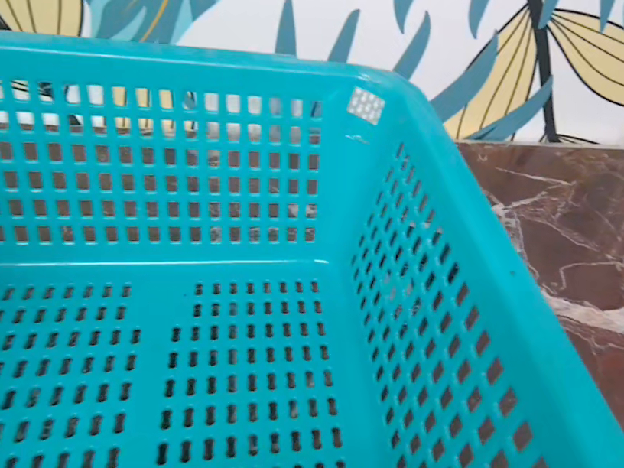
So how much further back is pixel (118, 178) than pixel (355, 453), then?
0.064m

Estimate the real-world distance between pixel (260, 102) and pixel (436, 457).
0.180m

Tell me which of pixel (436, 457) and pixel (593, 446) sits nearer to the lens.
pixel (593, 446)

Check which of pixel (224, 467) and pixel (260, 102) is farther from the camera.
pixel (260, 102)

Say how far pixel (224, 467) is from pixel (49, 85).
0.180m

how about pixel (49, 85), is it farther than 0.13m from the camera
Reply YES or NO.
YES

